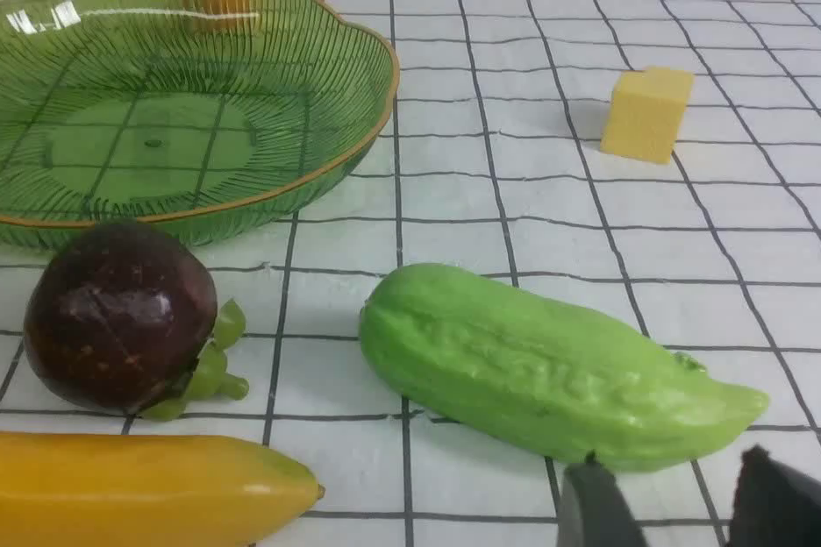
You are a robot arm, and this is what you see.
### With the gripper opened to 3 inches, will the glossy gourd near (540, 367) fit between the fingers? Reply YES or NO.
YES.

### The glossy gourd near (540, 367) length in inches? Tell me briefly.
Physically, the glossy gourd near (540, 367) is about 4.8 inches in length.

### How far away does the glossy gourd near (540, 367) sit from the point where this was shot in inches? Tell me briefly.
The glossy gourd near (540, 367) has a depth from the camera of 9.6 inches.

